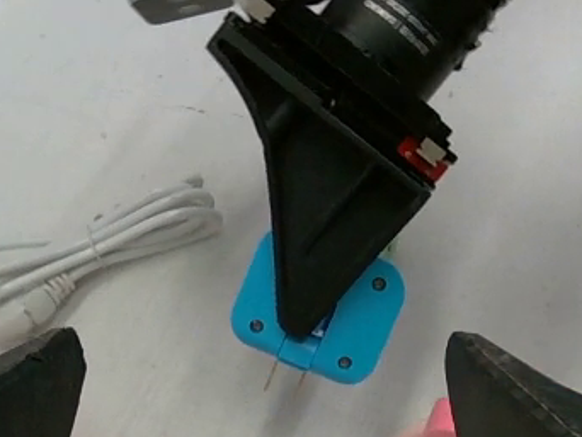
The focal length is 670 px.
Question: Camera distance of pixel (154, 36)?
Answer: approx. 21.9 in

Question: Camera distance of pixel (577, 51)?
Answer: approx. 20.5 in

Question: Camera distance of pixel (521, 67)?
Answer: approx. 20.2 in

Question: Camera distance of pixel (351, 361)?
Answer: approx. 10.8 in

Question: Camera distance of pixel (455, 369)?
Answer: approx. 5.5 in

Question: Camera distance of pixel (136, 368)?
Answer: approx. 15.5 in

